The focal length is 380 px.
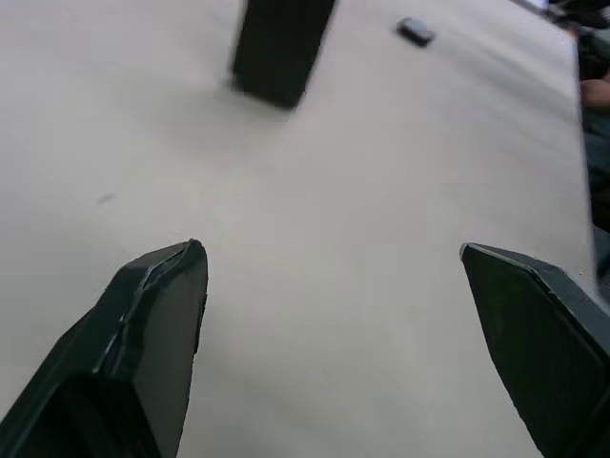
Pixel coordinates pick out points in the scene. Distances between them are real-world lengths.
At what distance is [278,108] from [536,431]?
0.783 ft

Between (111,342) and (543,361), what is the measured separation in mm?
75

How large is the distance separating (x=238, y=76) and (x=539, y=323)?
0.737ft

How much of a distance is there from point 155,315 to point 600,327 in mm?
73

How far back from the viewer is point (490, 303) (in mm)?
86

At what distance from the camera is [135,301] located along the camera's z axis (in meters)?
0.063

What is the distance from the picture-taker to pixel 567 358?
6.2cm

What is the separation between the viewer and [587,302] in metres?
0.064

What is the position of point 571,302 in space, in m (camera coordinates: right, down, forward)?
(0.047, 0.013, 0.064)

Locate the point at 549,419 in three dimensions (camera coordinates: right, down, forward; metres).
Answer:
(0.044, 0.035, 0.066)

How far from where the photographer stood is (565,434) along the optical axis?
62 mm

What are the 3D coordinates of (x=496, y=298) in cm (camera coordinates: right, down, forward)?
(4.4, 1.6, 8.4)

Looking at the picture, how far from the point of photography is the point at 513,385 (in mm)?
77

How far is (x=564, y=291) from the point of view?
0.067 meters

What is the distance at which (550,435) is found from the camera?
0.066 meters

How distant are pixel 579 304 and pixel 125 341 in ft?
0.250

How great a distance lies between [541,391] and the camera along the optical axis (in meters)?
0.068
